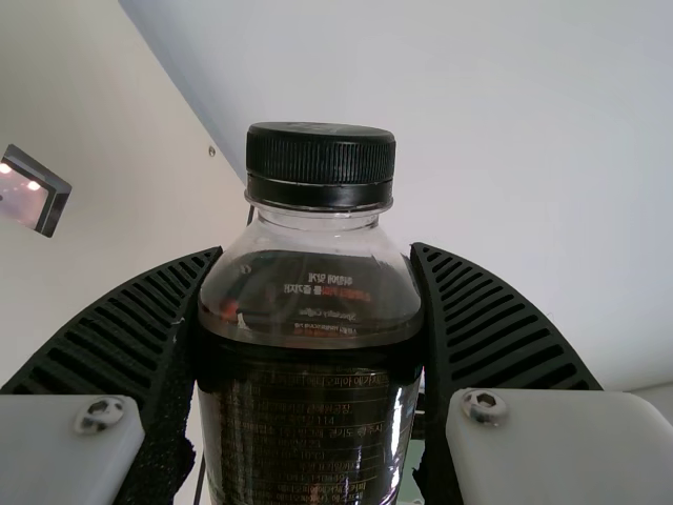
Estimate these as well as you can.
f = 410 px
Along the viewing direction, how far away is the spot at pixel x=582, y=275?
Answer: Roughly 99.7 cm
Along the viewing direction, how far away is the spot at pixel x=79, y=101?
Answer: Roughly 38.6 cm
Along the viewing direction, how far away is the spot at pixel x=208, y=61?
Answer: Roughly 53.0 cm
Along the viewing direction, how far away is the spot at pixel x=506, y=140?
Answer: Roughly 61.4 cm
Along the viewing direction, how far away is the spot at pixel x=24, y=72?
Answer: Roughly 33.3 cm
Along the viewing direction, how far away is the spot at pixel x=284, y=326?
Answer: Roughly 8.7 cm
